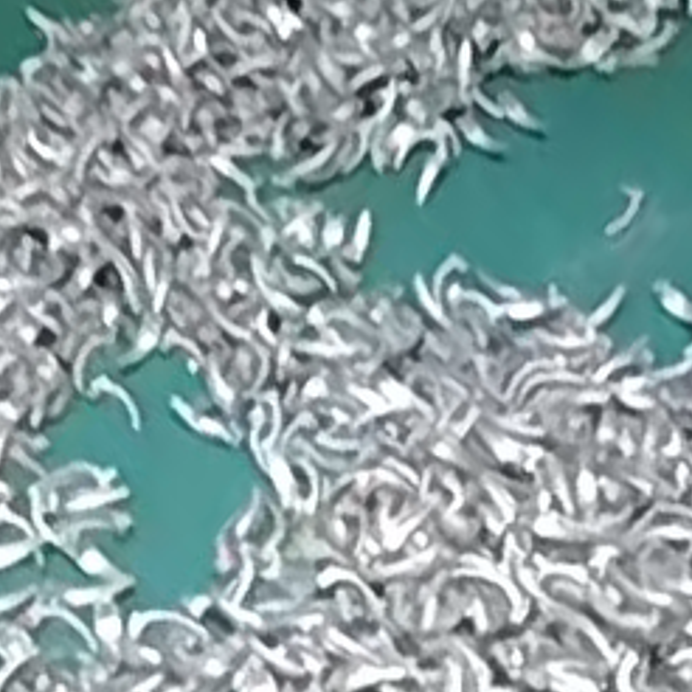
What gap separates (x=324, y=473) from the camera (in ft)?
1.414

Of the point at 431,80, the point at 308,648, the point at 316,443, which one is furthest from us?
the point at 431,80

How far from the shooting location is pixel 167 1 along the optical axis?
0.573 meters

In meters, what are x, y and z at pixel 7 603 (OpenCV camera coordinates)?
(-0.080, 0.060, 0.412)

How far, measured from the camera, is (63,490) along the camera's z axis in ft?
1.426

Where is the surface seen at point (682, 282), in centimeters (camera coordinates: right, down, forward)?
(9.4, -1.8, 48.8)

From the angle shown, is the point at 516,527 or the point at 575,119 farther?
the point at 575,119

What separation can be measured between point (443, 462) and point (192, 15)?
8.21 inches

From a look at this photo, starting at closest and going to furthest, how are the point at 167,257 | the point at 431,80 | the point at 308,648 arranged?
the point at 308,648 → the point at 167,257 → the point at 431,80

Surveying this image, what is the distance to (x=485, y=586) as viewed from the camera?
396mm

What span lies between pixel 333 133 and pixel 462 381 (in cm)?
11.5

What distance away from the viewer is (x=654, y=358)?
458 mm

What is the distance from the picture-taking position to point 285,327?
473mm

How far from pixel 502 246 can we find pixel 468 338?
4.4cm

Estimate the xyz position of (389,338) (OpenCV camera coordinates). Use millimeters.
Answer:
(12, -2, 466)

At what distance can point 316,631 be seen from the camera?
393 mm

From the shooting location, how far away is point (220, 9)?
0.561 meters

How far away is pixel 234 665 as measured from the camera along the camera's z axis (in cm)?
39.3

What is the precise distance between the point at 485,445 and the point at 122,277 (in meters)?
0.122

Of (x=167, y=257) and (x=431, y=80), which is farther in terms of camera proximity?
(x=431, y=80)

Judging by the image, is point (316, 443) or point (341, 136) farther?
point (341, 136)

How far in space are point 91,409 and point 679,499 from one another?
15.2 cm

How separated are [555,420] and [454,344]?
4.1cm
